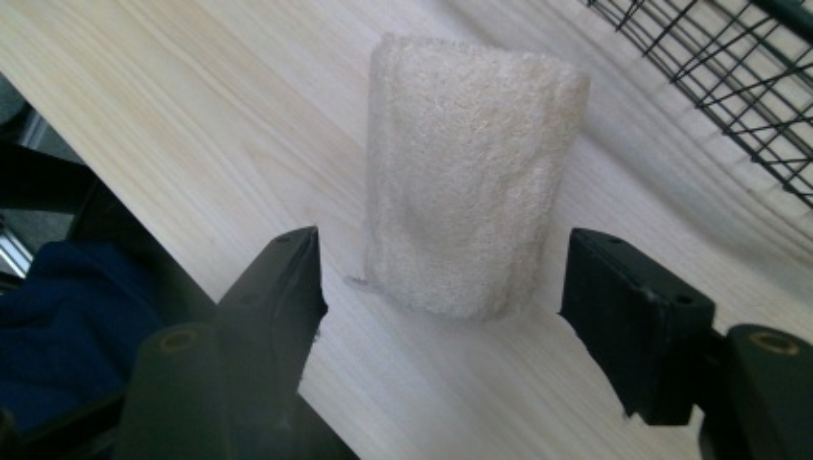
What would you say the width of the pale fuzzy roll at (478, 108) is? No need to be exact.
53 mm
